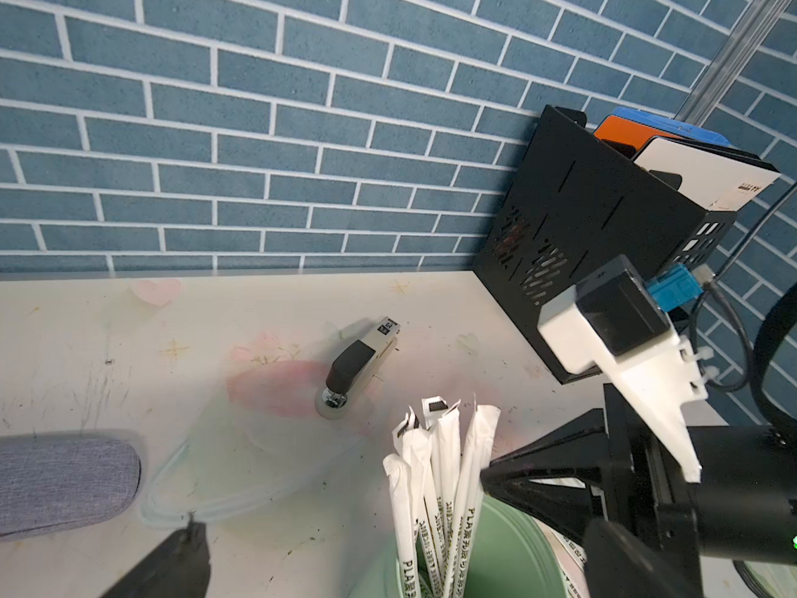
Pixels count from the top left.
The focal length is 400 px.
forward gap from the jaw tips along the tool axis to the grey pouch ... 14 cm
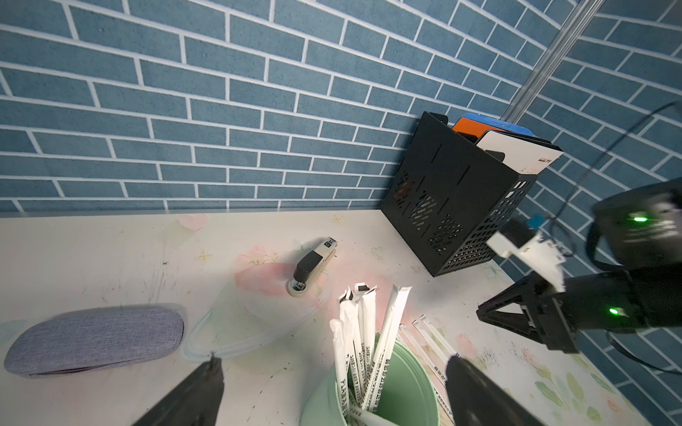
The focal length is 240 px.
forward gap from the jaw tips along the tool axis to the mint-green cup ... 8 cm
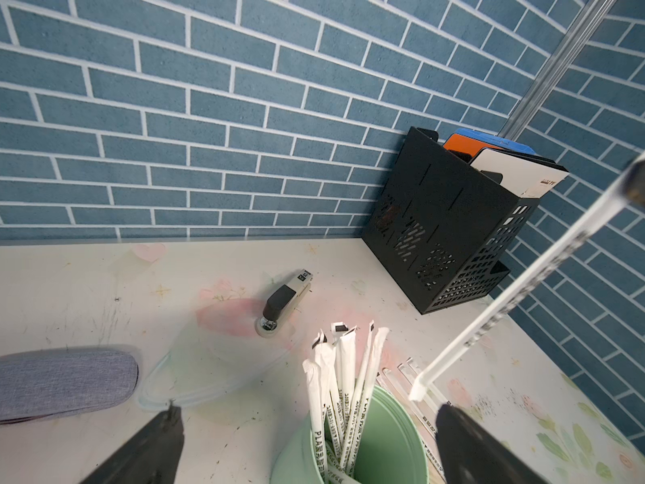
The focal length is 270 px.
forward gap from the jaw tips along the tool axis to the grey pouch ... 15 cm
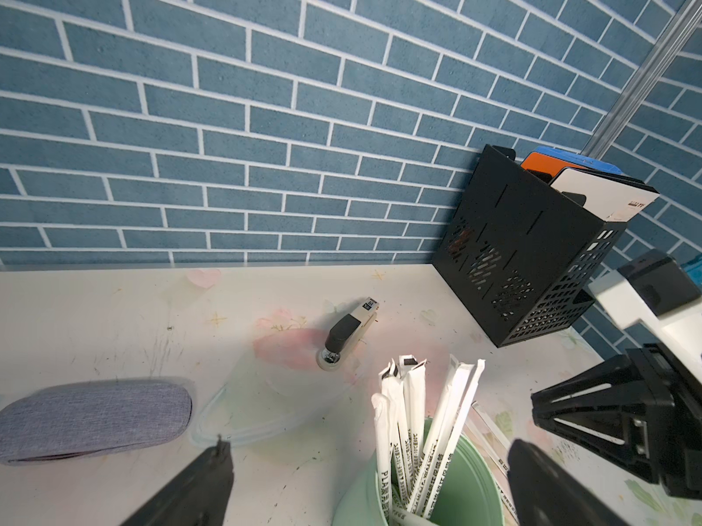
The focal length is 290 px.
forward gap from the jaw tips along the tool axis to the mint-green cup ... 8 cm
